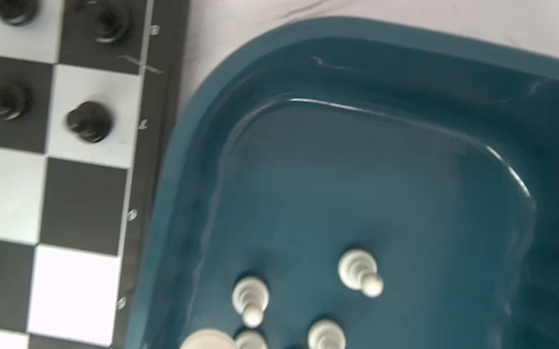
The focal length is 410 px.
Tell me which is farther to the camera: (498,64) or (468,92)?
(468,92)

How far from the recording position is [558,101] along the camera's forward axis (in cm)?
14.4

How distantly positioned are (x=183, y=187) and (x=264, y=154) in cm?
6.2

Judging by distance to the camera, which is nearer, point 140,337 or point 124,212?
point 140,337

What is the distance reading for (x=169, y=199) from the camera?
0.12 m

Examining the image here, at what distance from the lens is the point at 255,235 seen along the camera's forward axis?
0.606ft

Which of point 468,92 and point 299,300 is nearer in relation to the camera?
point 468,92

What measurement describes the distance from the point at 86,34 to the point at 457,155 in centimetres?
16.3

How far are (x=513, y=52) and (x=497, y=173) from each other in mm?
81

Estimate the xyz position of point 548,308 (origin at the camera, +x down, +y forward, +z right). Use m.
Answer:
(0.049, 0.189, 0.103)

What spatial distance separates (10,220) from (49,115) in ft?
0.15

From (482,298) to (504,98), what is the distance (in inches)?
3.50

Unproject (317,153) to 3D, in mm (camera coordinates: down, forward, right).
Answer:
(-9, 184, 14)

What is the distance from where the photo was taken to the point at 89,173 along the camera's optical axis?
156 mm

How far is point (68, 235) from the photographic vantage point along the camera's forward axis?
158 mm

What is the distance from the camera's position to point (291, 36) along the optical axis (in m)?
0.12

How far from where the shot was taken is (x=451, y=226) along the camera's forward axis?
0.20 metres

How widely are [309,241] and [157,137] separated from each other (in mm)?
80

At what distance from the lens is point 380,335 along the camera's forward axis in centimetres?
19.7

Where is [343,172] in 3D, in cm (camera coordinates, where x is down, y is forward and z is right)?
(-0.2, 18.7, 2.6)

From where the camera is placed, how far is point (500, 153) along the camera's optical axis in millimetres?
193

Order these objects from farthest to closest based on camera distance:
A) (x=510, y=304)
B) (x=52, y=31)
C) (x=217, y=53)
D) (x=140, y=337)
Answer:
1. (x=510, y=304)
2. (x=217, y=53)
3. (x=52, y=31)
4. (x=140, y=337)

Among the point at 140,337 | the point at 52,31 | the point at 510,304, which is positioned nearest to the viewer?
the point at 140,337
